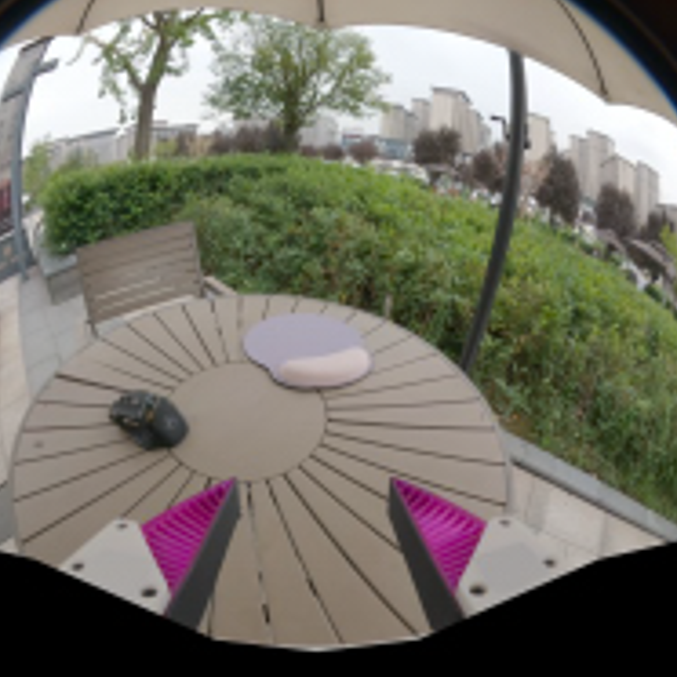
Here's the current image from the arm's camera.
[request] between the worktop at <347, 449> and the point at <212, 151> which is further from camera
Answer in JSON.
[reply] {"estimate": "point at <212, 151>"}
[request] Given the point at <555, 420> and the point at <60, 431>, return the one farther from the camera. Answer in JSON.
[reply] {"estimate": "point at <555, 420>"}
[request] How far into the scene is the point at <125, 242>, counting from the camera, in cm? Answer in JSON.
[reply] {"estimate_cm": 92.4}
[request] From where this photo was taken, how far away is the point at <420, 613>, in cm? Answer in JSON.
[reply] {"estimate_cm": 21.7}
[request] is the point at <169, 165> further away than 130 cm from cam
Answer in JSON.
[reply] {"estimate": true}
